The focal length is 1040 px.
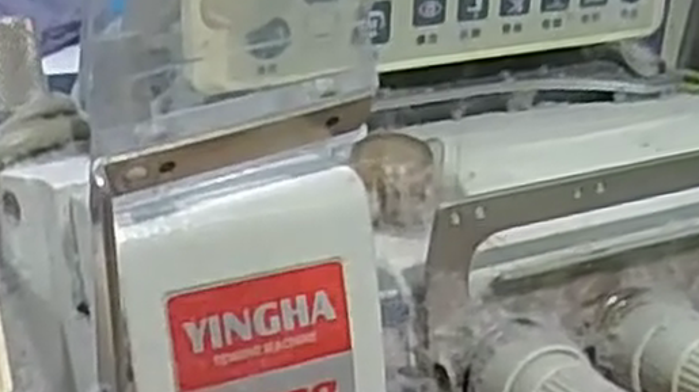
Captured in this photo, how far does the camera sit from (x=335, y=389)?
189mm

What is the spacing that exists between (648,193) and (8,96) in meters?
0.140

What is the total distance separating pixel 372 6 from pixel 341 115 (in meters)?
0.107

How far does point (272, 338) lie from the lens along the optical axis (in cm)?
18.1

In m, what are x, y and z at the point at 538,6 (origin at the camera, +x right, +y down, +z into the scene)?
(0.054, -0.055, 0.303)

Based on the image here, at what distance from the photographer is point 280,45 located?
0.882ft

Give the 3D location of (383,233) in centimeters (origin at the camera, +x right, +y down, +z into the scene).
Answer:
(0.8, 0.9, 23.9)

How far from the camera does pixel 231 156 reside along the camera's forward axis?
0.172 m

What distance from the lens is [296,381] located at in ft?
0.606

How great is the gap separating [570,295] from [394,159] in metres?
0.050

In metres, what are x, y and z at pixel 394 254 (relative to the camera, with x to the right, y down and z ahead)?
(0.010, 0.013, 0.235)

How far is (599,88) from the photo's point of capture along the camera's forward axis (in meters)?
0.317

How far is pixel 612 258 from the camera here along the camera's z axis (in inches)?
9.41

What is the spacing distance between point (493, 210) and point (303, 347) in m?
0.056

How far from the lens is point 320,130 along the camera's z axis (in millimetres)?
179

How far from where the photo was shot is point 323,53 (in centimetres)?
27.6
